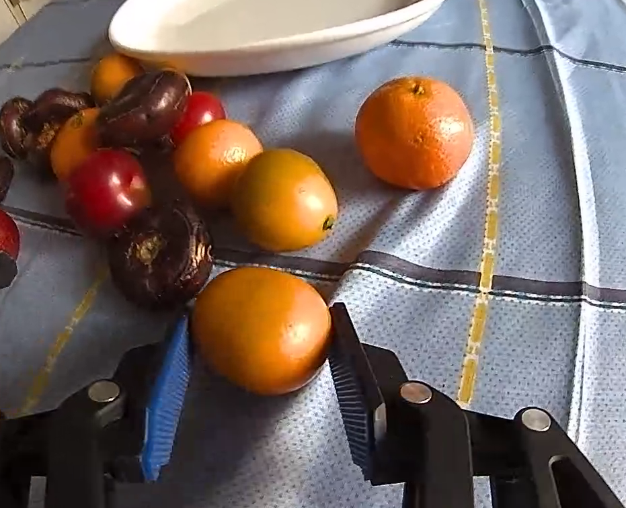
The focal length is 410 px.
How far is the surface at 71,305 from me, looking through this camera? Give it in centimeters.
~15.6 centimeters
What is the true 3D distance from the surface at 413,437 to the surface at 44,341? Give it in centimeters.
~15.2 centimeters
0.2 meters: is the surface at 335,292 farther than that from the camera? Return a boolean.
False
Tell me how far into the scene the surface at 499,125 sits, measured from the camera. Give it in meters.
~0.179 meters
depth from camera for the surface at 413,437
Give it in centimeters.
~7.4 centimeters
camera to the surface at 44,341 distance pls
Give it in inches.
~5.8 inches
